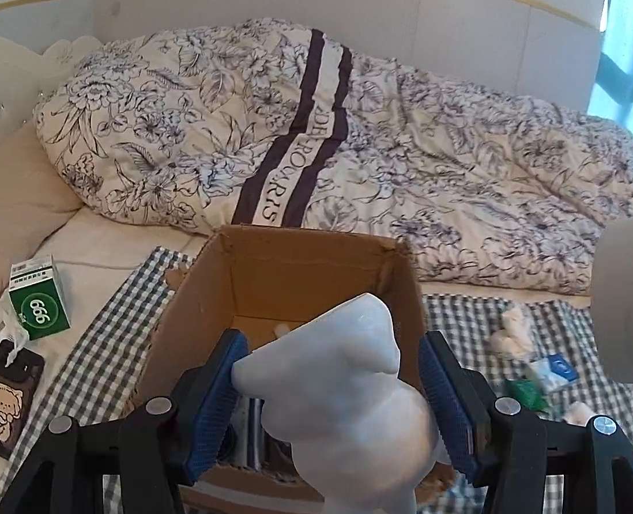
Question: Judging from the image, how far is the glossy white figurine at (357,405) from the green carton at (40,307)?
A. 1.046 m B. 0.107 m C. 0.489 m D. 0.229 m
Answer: C

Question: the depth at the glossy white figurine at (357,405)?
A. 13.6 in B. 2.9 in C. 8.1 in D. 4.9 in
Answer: B

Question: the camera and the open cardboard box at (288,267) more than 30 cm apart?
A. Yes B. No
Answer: A

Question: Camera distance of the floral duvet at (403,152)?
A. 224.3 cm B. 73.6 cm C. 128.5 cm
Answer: B

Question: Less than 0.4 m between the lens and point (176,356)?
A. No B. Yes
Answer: B

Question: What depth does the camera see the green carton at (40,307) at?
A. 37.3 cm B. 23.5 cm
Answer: A

